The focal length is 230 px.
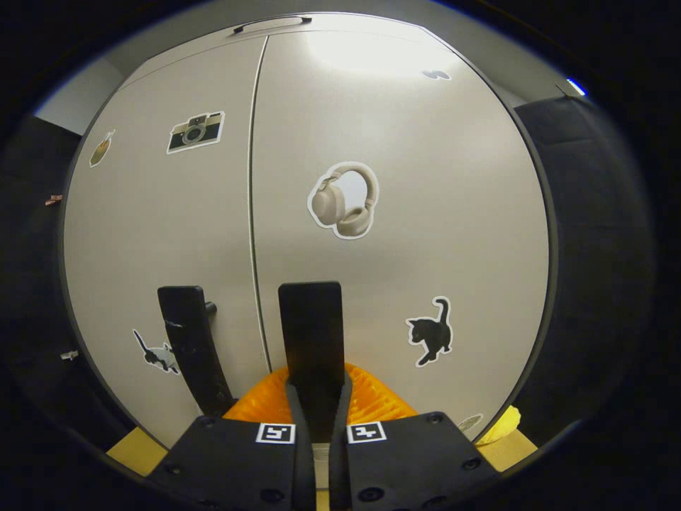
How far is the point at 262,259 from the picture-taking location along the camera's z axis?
0.154 m

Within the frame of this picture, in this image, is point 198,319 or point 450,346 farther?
point 450,346

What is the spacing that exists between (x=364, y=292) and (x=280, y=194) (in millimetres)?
100

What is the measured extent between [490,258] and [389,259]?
0.107m

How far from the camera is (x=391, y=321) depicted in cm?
17.1

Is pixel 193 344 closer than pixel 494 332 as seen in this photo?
Yes

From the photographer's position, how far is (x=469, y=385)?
188 millimetres

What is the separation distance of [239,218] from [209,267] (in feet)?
0.160

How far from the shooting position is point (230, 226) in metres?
0.151

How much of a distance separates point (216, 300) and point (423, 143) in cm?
23.2

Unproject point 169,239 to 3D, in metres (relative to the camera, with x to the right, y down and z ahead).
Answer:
(-0.141, -0.016, 0.150)

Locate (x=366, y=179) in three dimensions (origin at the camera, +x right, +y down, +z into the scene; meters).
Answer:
(0.020, -0.064, 0.162)

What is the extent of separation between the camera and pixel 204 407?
107mm

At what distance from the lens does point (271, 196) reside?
0.500 ft

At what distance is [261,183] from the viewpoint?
0.497 feet

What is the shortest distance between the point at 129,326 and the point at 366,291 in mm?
252

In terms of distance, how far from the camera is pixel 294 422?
0.223ft

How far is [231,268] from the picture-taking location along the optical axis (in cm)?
15.3

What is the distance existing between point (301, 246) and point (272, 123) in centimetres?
11.8

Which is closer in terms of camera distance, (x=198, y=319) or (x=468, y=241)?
(x=198, y=319)

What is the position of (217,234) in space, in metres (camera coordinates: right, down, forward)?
(-0.091, -0.018, 0.151)
